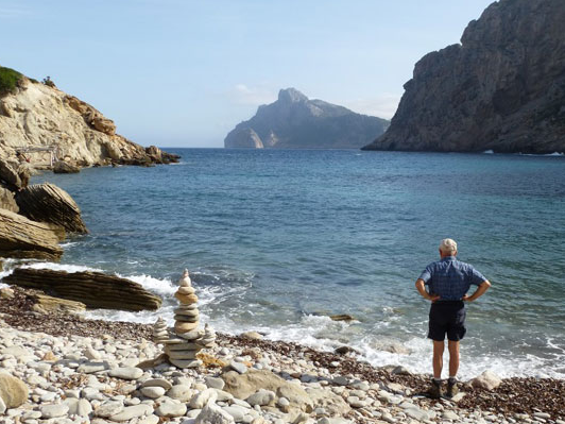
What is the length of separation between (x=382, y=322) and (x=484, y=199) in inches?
1147

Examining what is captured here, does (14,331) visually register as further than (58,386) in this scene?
Yes

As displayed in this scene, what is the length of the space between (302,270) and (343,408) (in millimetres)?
10755

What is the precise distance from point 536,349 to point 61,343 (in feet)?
30.9

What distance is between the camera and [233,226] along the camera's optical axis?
2709 cm

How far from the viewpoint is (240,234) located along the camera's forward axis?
81.6ft

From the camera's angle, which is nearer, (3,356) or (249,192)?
(3,356)

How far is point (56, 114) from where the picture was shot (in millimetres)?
67691

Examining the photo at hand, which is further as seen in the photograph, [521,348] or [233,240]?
[233,240]

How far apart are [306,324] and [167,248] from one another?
34.1 feet

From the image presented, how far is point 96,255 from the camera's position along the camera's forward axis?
64.9ft

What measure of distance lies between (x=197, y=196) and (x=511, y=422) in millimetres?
36541

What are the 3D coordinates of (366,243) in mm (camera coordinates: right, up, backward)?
(3646, -1376, -22804)

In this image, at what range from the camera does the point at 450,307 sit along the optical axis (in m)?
8.15

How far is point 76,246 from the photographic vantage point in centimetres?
2125

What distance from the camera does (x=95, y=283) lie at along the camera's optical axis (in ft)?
45.6

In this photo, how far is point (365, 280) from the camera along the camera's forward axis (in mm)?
16693

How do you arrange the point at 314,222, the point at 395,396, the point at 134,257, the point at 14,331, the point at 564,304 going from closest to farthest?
the point at 395,396 < the point at 14,331 < the point at 564,304 < the point at 134,257 < the point at 314,222

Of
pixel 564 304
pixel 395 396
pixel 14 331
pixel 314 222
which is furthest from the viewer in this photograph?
pixel 314 222

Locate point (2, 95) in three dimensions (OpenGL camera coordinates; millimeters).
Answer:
(-32440, 13541, -61122)

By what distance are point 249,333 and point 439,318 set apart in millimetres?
4743

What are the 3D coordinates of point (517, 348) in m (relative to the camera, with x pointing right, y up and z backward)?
(5.00, -2.89, -11.24)

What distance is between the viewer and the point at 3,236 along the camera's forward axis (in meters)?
17.9
